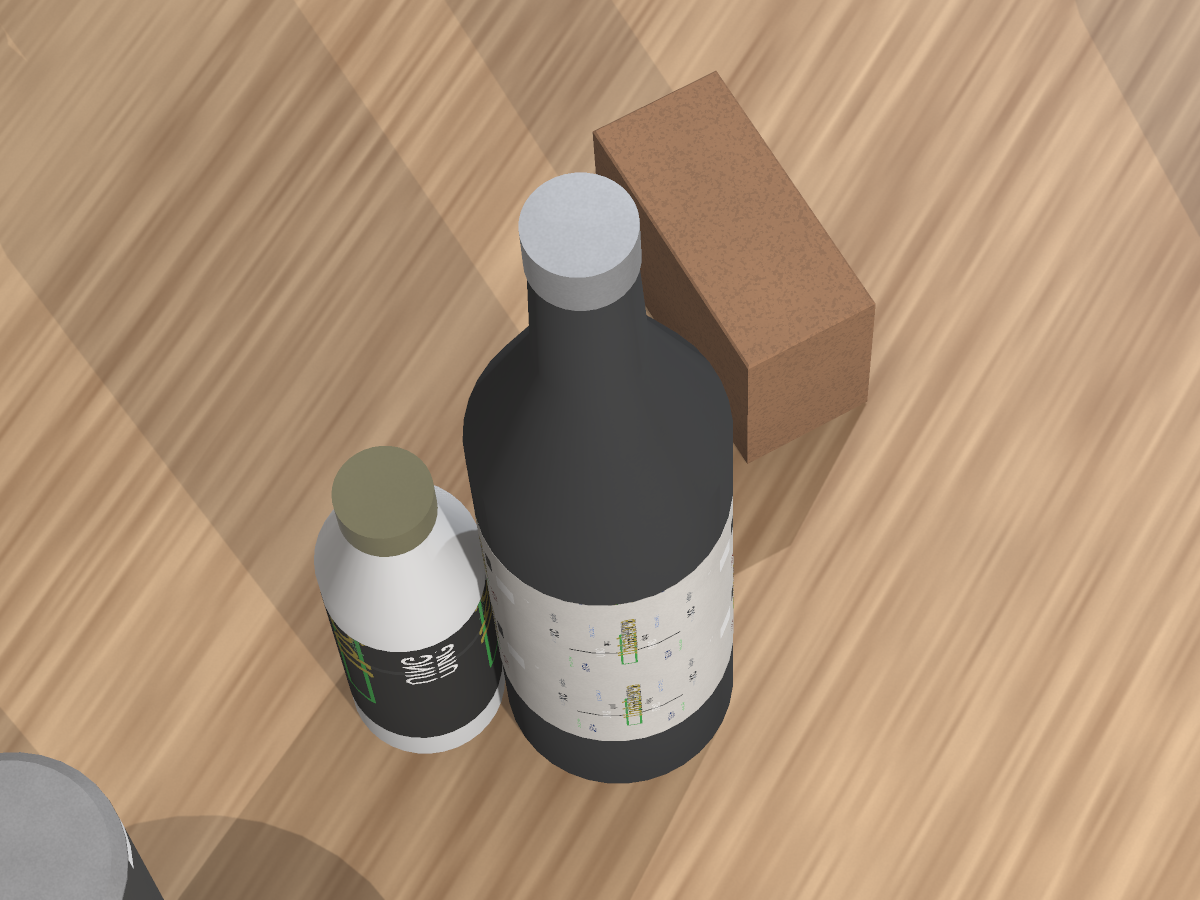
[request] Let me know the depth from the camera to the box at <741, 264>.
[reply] ~101.3 cm.
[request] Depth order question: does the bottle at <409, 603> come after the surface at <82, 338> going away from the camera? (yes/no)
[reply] No.
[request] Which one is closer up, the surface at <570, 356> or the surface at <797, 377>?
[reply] The surface at <570, 356>.
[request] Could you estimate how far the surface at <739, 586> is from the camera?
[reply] ~104.2 cm.
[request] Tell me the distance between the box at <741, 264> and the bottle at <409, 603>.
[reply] ~17.6 cm.
